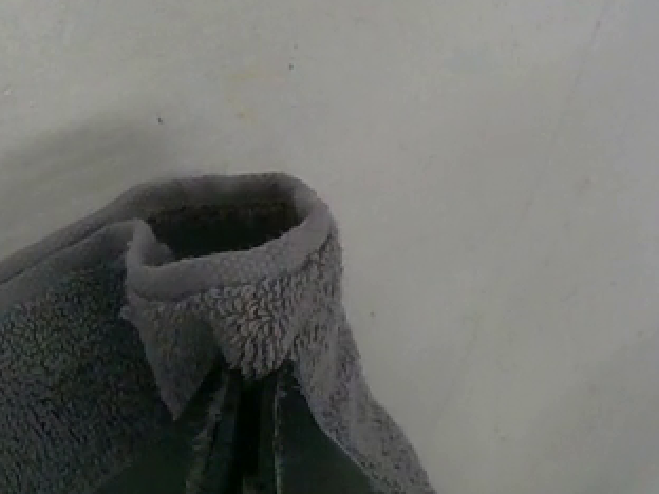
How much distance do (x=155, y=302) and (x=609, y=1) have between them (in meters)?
0.189

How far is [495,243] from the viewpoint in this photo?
9.65 inches

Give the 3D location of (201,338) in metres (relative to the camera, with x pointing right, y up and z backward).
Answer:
(-0.021, -0.015, -0.135)

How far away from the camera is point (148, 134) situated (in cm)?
17.6

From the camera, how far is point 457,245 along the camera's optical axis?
236 millimetres

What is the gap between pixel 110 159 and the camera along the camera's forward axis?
17.2cm

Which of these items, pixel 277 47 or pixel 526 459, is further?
pixel 526 459

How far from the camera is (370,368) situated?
22.5 cm

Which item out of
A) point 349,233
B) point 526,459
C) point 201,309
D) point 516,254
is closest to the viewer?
point 201,309

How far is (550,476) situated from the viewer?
0.281m

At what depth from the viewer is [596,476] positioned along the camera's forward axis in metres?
0.297

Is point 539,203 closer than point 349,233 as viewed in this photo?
No

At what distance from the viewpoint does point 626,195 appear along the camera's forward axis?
278 millimetres

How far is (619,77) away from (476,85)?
0.064m

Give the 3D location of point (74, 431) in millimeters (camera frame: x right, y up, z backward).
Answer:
(-47, -34, -152)

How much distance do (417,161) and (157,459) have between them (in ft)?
0.462

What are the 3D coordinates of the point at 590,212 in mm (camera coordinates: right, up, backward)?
(84, 11, -268)

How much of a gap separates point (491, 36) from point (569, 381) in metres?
0.119

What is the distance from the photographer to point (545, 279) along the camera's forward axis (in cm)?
26.1

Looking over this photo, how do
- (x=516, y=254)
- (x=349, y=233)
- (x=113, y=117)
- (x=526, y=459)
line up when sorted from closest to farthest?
(x=113, y=117) < (x=349, y=233) < (x=516, y=254) < (x=526, y=459)

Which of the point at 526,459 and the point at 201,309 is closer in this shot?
the point at 201,309

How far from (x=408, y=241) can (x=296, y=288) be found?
95 millimetres
